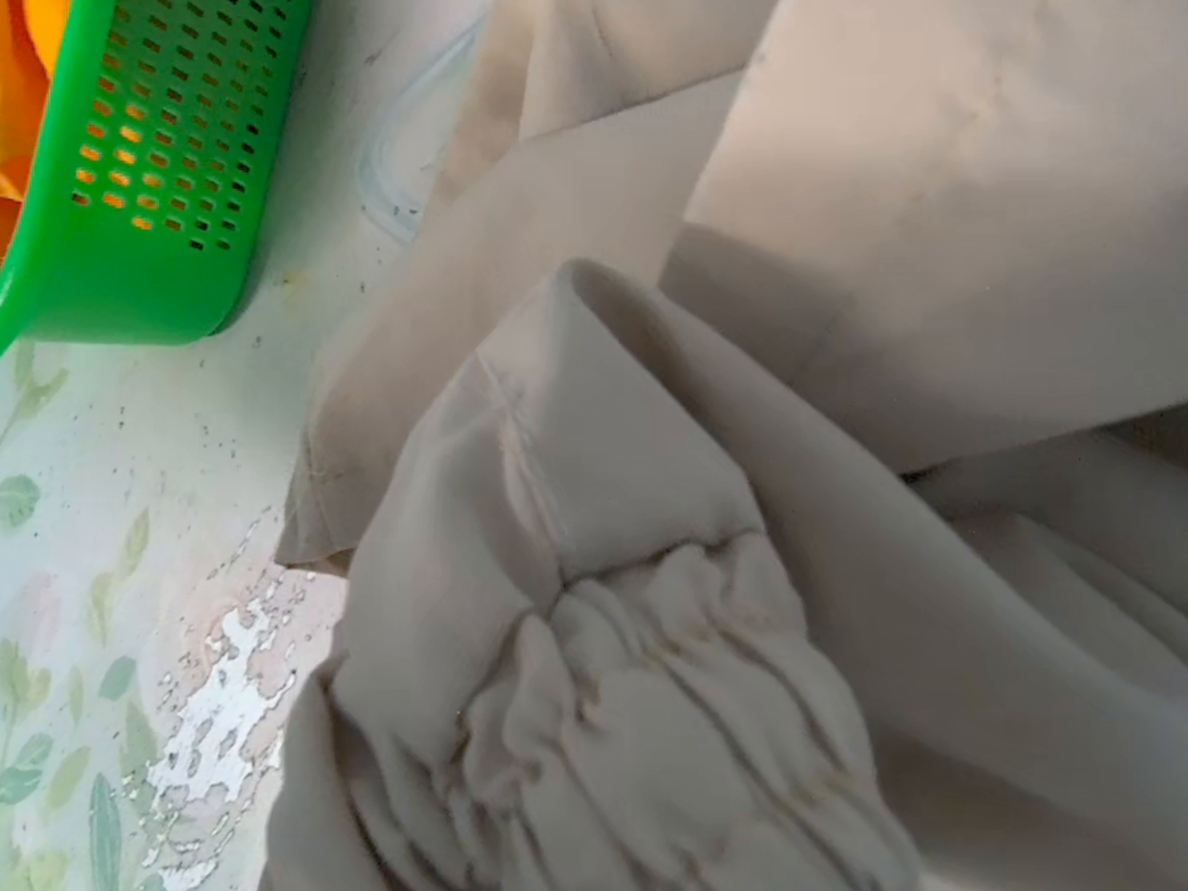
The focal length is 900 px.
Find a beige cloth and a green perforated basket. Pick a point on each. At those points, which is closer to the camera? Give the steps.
Beige cloth: pixel (1116, 227), depth ≈ 10.4 cm
Green perforated basket: pixel (178, 51), depth ≈ 30.6 cm
Compare the depths: 10.4 < 30.6
Answer: beige cloth
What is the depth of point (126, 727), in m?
0.37
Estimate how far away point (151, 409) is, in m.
0.40
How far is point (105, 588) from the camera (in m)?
0.40
